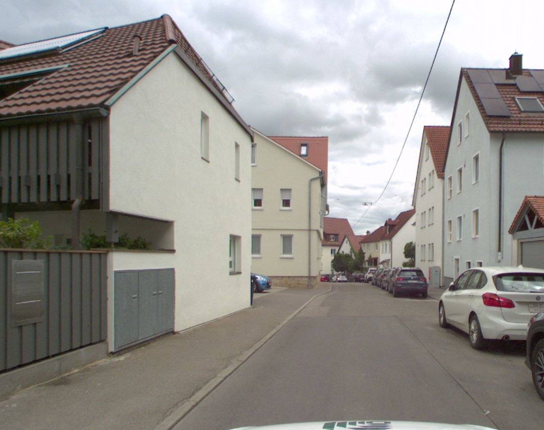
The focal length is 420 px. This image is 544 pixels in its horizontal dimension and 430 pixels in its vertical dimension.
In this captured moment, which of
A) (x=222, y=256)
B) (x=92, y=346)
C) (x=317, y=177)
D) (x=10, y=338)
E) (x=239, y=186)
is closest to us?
(x=10, y=338)

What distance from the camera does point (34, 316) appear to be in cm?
551

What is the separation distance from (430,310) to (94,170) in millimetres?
11104

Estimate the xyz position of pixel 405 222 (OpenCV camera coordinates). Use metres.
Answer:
(18.42, 0.92, 55.15)

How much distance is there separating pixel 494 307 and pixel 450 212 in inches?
773

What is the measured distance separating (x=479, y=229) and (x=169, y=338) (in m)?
16.0

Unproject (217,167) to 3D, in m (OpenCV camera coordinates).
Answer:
(-1.30, -1.19, 11.53)

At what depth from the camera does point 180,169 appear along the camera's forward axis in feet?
30.8

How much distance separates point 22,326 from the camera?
5316 mm

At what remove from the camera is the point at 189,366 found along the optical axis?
20.3 ft

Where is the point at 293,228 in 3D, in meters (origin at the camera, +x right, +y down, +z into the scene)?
(1.51, 0.92, 27.10)

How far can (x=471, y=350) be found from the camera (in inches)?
269

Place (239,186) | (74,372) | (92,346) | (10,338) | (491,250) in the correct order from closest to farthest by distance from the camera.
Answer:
1. (10,338)
2. (74,372)
3. (92,346)
4. (239,186)
5. (491,250)

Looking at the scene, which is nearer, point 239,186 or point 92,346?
point 92,346

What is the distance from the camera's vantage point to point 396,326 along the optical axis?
9885 millimetres

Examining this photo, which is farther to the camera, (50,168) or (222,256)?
(222,256)

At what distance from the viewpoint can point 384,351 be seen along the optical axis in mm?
6957

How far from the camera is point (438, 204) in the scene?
93.1ft

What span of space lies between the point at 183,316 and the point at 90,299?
2946mm

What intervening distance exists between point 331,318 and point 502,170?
1141cm

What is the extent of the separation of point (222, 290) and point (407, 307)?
6992 mm

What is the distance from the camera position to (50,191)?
7.53 m

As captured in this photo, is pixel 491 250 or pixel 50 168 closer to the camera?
pixel 50 168
